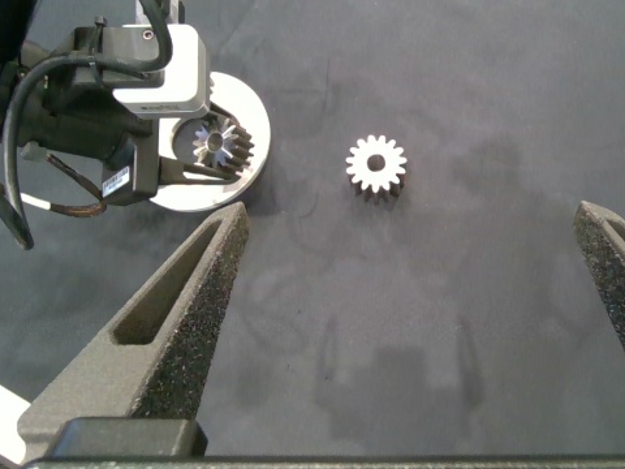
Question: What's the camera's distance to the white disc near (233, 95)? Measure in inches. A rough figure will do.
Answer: Approximately 15 inches.

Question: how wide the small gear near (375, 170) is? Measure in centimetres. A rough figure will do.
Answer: Approximately 5 centimetres.

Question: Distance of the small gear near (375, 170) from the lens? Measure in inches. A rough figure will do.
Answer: Approximately 14 inches.

